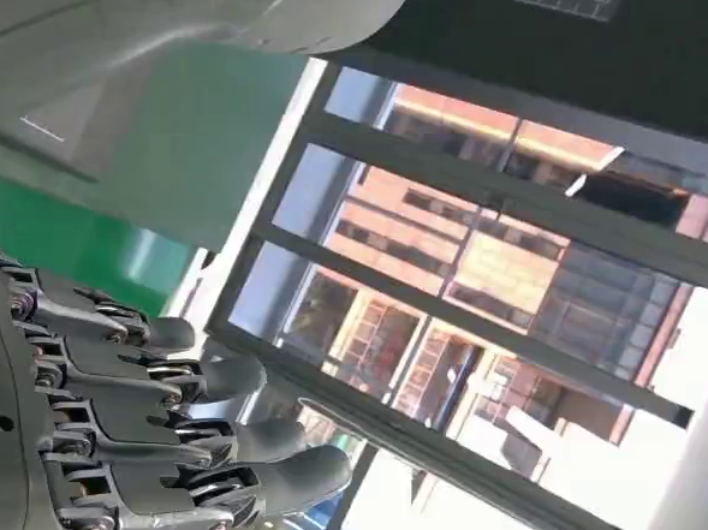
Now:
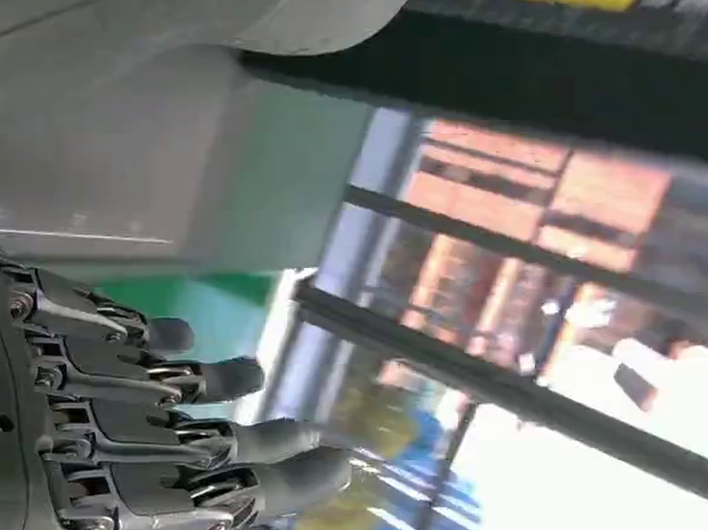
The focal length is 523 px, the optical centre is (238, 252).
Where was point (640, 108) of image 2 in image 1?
[482, 37]
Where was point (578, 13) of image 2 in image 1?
out of view
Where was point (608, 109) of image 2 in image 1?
[458, 37]
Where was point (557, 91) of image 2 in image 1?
[420, 21]
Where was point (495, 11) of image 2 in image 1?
out of view
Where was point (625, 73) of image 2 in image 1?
[473, 10]
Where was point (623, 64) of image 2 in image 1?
[472, 3]
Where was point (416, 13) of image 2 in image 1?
out of view
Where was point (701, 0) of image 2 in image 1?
out of view
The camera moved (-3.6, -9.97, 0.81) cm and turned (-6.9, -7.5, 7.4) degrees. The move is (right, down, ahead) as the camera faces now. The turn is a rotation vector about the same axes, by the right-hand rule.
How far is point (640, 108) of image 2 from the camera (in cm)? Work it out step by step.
In image 1: (482, 37)
Lens distortion: small
Without the rotation = (482, 37) rotated by (6.9, 7.5, -7.4) degrees = (552, -100)
Parallax in y = -100 − 108 = -208 px
Pixels from centre = -100 − 252 = -352 px
Depth = (focal length × move down − pixels from centre × move ahead) ÷ parallax = (523 × (-9.97) − (-352) × 0.81) ÷ (-208) = (-5214.31 − (-285.12)) ÷ (-208) = -4929.19 ÷ (-208) = 23.7 cm
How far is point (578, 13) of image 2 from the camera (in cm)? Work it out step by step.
In image 1: out of view, so can't triangulate
Depth ≈ 24.9 cm
